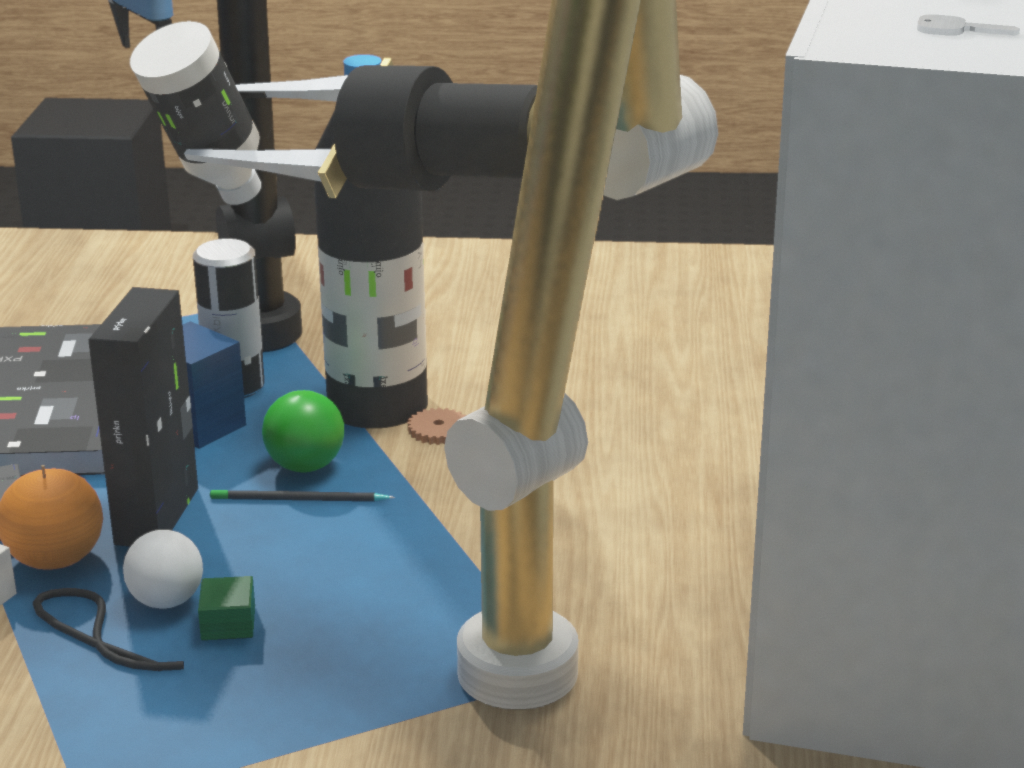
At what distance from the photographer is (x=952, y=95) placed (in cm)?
101.1

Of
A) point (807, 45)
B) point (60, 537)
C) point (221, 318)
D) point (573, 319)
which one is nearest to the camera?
point (807, 45)

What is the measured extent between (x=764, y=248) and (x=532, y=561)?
2.616 feet

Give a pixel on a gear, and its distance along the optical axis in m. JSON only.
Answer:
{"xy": [432, 425], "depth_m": 1.603}

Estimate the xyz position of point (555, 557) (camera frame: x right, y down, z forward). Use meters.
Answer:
(0.033, 0.132, 1.435)

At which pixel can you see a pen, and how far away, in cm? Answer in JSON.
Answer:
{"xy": [297, 495], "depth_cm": 150.6}

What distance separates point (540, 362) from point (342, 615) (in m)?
0.32

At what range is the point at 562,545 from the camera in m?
1.45

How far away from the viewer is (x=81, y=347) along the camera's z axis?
170.2cm

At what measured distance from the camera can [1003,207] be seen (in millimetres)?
1032

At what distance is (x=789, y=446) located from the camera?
3.719ft

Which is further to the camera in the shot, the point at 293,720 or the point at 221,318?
the point at 221,318

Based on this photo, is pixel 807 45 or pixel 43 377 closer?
pixel 807 45

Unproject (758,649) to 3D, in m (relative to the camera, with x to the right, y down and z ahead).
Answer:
(0.157, 0.169, 1.206)

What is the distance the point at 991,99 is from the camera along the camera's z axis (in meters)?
1.01

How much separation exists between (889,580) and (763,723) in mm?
142

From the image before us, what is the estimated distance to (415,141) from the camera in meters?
1.22

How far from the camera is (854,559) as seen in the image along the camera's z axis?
1.16 metres

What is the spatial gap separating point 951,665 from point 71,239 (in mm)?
1136
